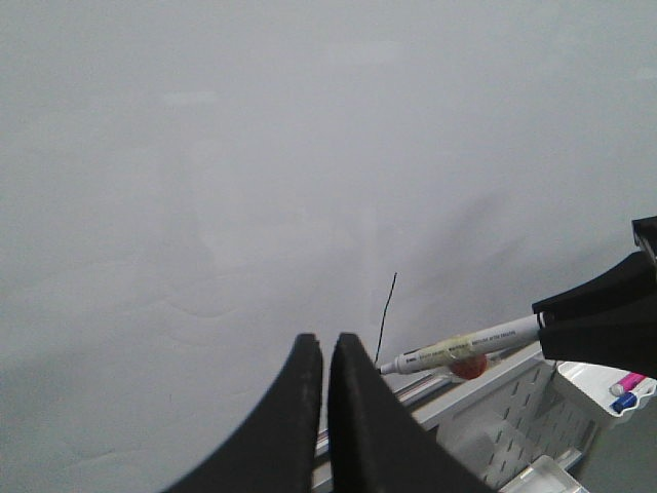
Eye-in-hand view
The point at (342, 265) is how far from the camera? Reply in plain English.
The camera is 31 cm from the point at (342, 265).

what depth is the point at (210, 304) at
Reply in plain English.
Looks like 26 cm.

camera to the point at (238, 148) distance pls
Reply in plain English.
About 23 cm from the camera.

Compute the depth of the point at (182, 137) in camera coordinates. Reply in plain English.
Around 21 cm.

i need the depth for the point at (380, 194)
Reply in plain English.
I'd estimate 30 cm.

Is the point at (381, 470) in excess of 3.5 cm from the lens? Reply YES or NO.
YES

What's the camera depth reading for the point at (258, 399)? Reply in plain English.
The camera is 31 cm from the point at (258, 399).

